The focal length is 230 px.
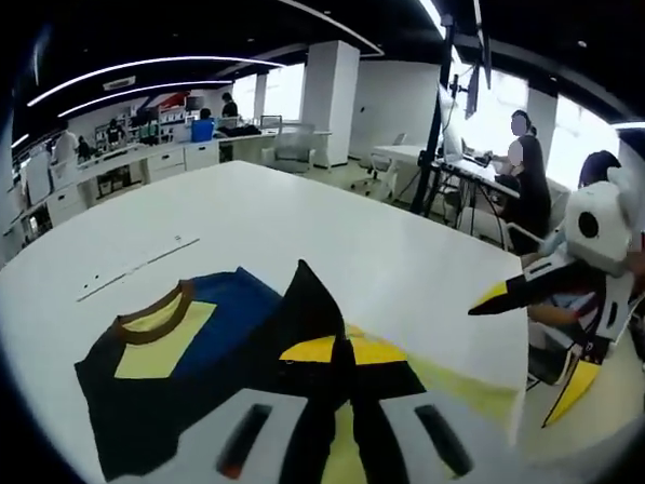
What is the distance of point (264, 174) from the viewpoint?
80.2 centimetres

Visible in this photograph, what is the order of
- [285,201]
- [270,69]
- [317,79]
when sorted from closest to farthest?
[285,201]
[317,79]
[270,69]

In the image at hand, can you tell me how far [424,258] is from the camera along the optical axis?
0.388 metres

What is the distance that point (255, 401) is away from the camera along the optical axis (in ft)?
0.185

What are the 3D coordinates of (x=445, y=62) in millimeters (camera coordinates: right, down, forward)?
(408, -627, 515)

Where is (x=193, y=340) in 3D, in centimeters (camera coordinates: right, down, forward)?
(-14.7, 11.0, 21.1)

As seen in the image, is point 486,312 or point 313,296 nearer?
point 313,296

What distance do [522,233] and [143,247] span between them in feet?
5.515

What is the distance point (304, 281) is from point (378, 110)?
5.197 metres

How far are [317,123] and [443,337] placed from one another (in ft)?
14.816

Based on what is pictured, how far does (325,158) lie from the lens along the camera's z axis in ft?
13.052

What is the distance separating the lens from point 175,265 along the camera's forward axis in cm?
32.7

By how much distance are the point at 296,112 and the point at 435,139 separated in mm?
5244

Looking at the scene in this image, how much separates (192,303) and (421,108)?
16.214 feet

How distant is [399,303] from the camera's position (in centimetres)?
29.0

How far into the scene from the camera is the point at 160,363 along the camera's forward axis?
0.573 feet

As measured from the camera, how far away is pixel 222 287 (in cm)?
28.5

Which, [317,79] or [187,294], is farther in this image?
[317,79]

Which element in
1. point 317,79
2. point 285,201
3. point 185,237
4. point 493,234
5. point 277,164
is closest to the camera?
point 185,237

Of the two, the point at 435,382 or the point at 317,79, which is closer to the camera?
the point at 435,382

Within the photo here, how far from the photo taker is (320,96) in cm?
375.8

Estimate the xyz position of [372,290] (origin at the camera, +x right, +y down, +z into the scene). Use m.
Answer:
(0.069, 0.068, 0.312)

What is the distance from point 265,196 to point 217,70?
722.8cm
